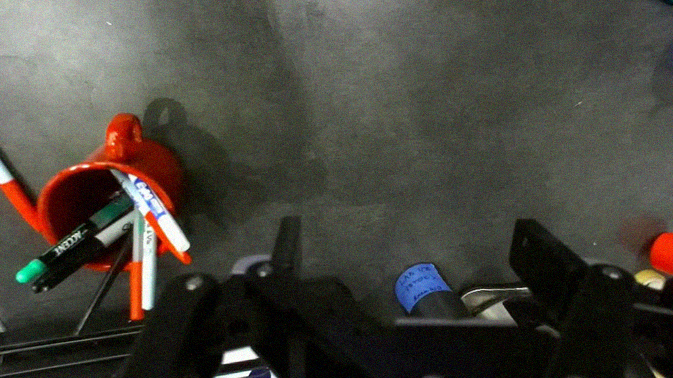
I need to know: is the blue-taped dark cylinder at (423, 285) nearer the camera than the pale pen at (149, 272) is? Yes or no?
No.
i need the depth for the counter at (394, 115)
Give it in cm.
36.9
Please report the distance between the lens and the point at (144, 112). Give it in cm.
32.8
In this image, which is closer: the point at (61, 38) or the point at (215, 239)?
point at (61, 38)
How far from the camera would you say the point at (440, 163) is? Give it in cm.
40.0
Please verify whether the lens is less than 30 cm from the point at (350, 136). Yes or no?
No.
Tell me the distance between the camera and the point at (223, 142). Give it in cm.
35.1
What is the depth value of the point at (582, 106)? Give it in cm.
40.2
